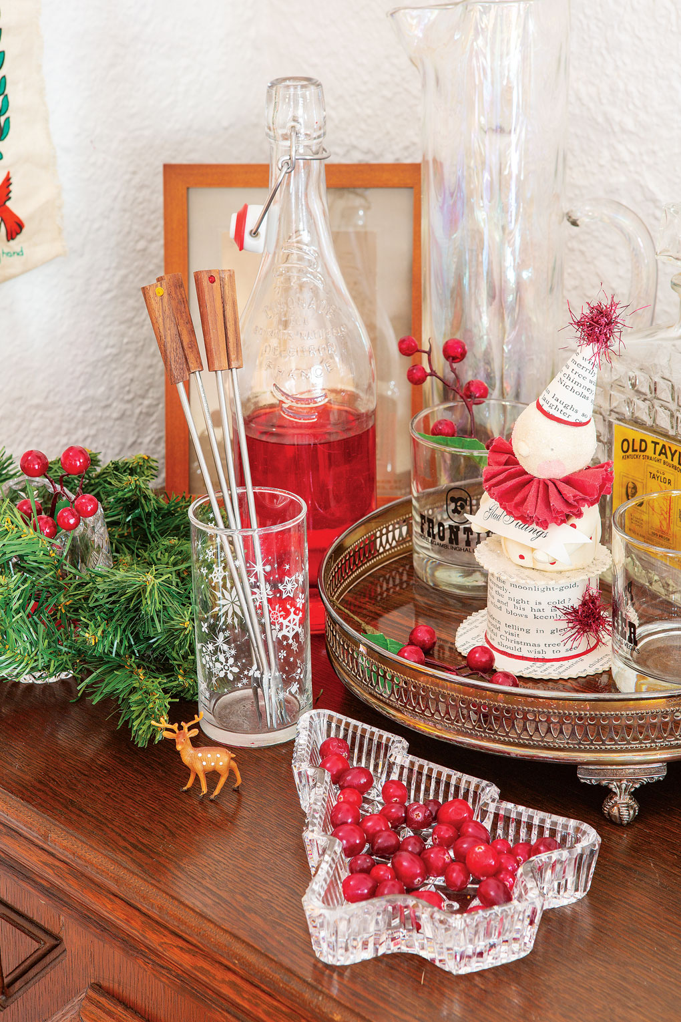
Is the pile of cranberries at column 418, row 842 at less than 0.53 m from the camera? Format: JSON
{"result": false}
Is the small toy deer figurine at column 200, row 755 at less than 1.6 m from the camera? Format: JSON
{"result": true}
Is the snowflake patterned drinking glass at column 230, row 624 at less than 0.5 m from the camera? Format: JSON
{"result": false}
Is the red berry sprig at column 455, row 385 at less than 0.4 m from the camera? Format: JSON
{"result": false}
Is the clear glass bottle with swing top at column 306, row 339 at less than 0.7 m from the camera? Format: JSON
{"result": false}
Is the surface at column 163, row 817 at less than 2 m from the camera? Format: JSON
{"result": true}
